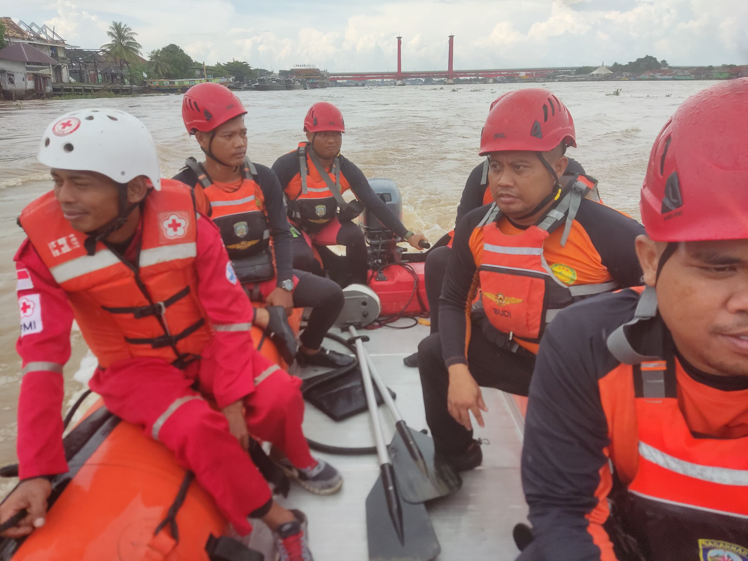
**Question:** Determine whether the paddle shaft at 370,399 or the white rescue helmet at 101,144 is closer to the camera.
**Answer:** the white rescue helmet

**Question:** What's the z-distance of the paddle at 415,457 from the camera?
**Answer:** 1.77 meters

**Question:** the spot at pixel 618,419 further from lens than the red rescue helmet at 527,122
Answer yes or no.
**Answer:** no

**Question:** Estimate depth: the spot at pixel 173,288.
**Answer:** 1.58 meters

